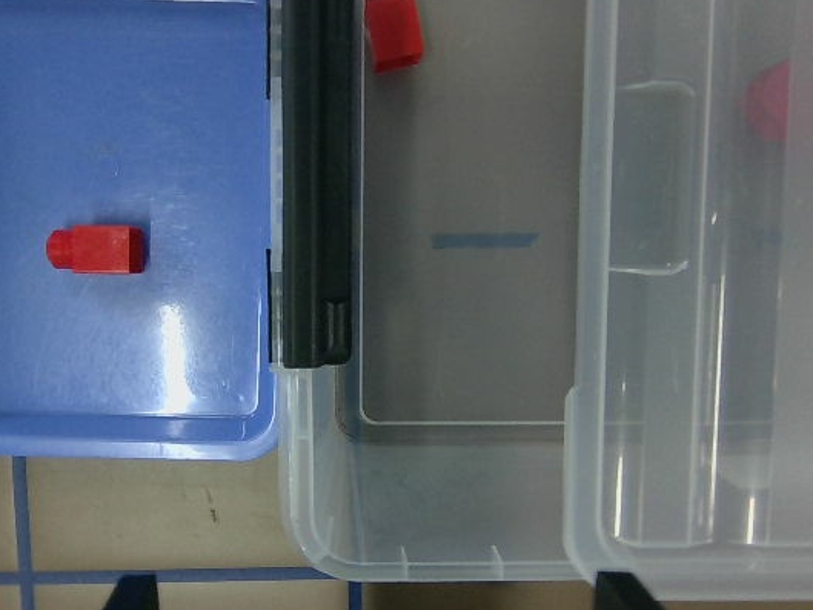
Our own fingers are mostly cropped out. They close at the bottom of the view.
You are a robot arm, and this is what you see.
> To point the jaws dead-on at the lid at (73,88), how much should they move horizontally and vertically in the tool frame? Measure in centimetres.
Move 18.4 centimeters left and 18.4 centimeters up.
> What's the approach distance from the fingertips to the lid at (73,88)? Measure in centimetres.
34.3 centimeters or so.
